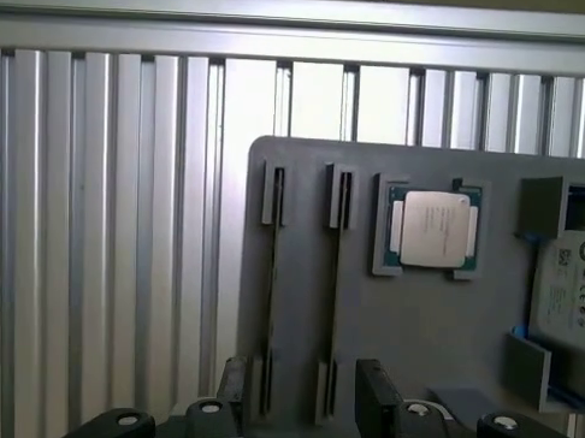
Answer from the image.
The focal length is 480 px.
Q1. How far away from the viewer does the spot at <230, 211> sit?
A1. About 0.278 meters

Q2. Compute the depth of the fixture plate near <423, 327> in camera coordinates.
A2. About 0.286 meters

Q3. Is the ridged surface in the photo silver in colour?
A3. Yes, it is silver.

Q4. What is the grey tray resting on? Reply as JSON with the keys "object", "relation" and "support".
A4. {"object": "grey tray", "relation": "on", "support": "ridged metal surface"}

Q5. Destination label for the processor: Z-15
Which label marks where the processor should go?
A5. Z-15

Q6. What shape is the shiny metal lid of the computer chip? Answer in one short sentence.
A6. The metal lid is roughly square with rounded corners.

